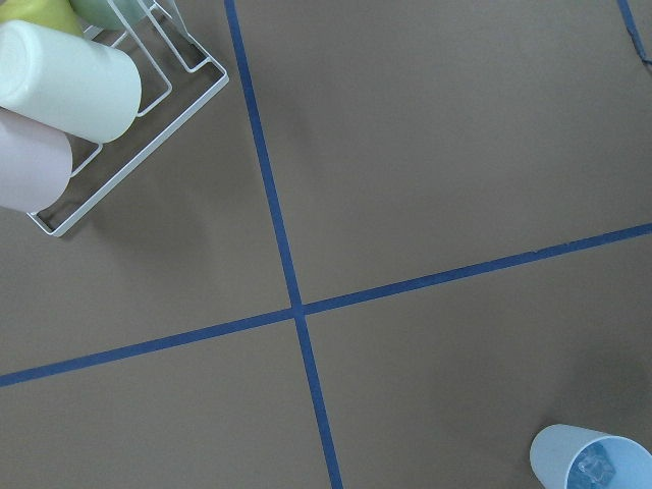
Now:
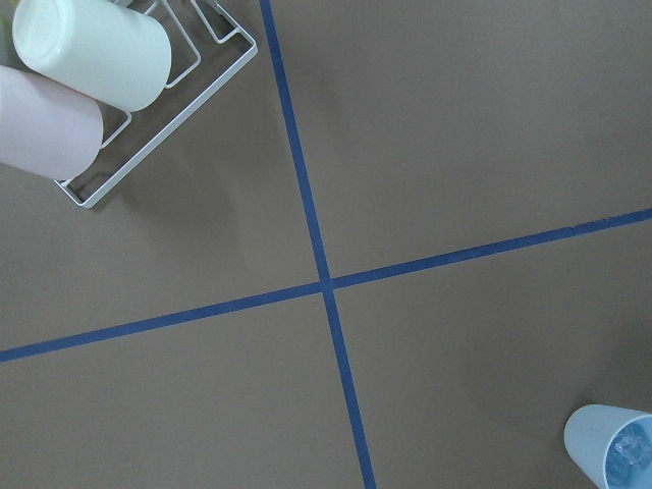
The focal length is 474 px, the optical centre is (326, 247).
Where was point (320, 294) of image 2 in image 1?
[292, 321]
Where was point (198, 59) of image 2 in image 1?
[169, 88]
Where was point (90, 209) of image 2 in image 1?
[60, 237]
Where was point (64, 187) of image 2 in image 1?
[34, 216]
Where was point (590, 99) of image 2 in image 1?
[550, 128]
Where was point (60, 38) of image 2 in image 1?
[28, 75]
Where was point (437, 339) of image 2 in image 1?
[407, 363]
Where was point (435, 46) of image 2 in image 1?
[402, 76]
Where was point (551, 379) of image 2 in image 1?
[517, 400]
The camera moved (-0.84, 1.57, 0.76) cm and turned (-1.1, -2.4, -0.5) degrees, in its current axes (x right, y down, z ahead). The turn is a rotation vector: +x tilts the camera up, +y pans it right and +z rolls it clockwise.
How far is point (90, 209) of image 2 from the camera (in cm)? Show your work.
In image 1: (60, 237)
Lens distortion: small
Corrected for the turn = (60, 237) rotated by (1.1, 2.4, 0.5) degrees = (86, 226)
Disparity in y = 226 − 209 = 17 px
Pixels from centre = 226 − 247 = -21 px
Depth = (focal length × move down − pixels from centre × move ahead) / disparity = (474 × 1.57 − (-21) × 0.76) / 17 = (744.18 − (-15.96)) / 17 = 760.14 / 17 = 44.7 cm
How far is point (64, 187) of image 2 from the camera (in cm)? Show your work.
In image 1: (34, 216)
Lens distortion: small
Corrected for the turn = (34, 216) rotated by (1.1, 2.4, 0.5) degrees = (61, 205)
Disparity in y = 205 − 187 = 18 px
Pixels from centre = 205 − 247 = -42 px
Depth = (focal length × move down − pixels from centre × move ahead) / disparity = (474 × 1.57 − (-42) × 0.76) / 18 = (744.18 − (-31.92)) / 18 = 776.1 / 18 = 43.1 cm
